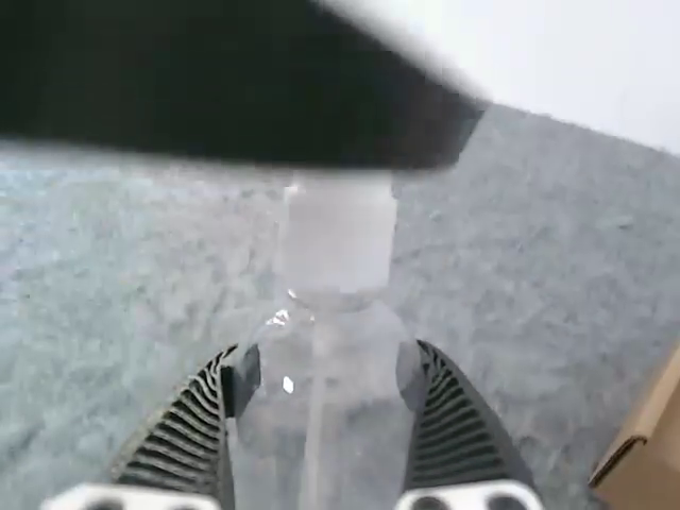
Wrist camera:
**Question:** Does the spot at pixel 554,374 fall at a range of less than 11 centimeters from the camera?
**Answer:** nope

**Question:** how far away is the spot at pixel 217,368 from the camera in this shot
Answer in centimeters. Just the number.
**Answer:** 10.8

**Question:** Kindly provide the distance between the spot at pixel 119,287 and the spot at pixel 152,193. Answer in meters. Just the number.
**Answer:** 0.089

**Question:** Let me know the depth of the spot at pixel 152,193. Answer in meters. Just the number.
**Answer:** 0.348

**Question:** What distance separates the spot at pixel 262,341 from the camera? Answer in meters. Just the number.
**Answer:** 0.110

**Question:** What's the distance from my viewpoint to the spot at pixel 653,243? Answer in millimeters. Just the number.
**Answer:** 316

